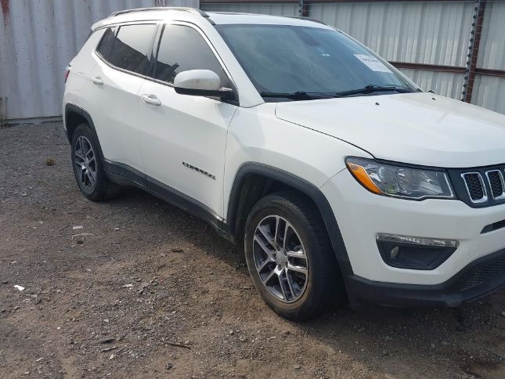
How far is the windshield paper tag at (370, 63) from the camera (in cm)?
421.1
